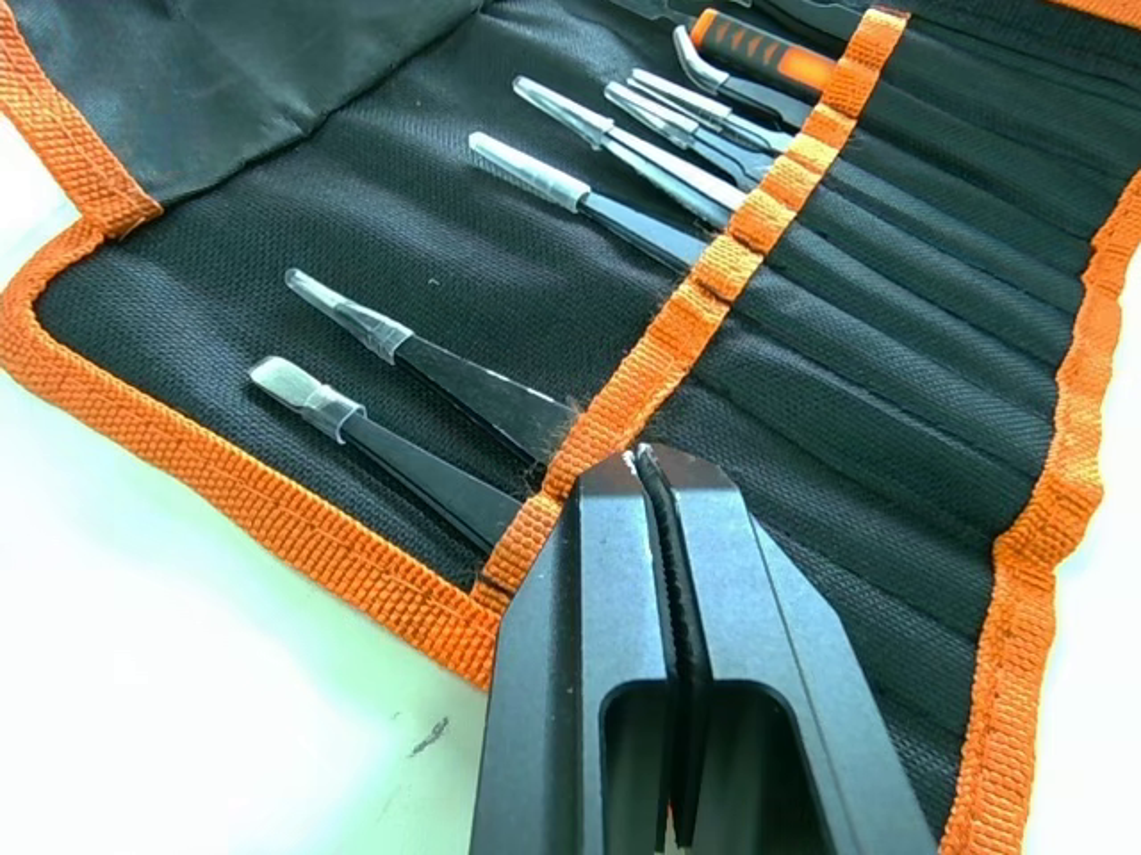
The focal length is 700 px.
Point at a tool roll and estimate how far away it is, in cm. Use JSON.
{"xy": [885, 348], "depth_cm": 12.0}
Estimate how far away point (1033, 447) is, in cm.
11.6
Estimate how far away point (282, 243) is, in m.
0.12
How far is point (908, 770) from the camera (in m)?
0.09
